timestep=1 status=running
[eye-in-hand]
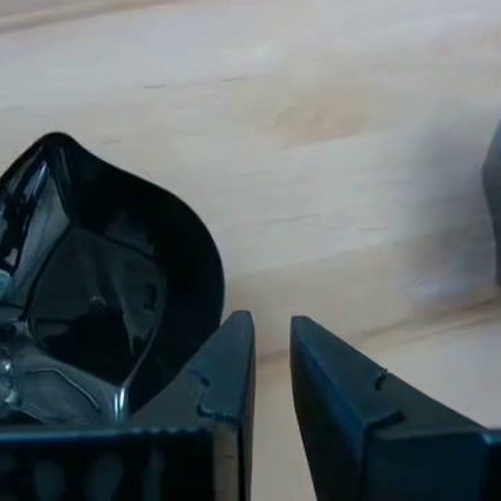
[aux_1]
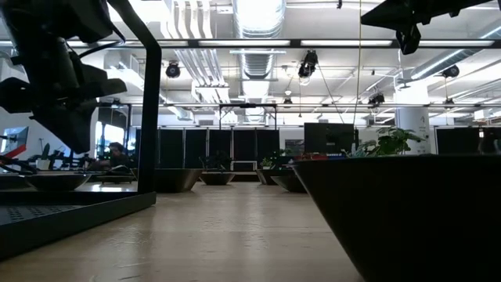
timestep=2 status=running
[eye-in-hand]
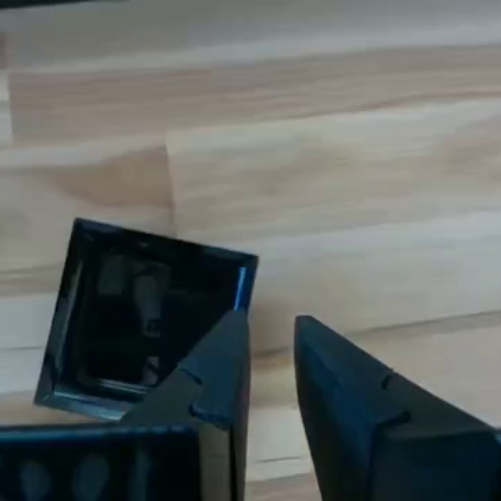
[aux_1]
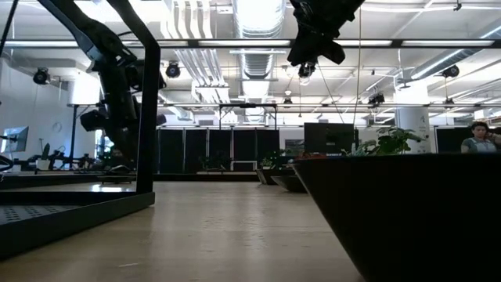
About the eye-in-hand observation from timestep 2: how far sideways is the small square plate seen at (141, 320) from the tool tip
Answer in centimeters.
4.3cm left
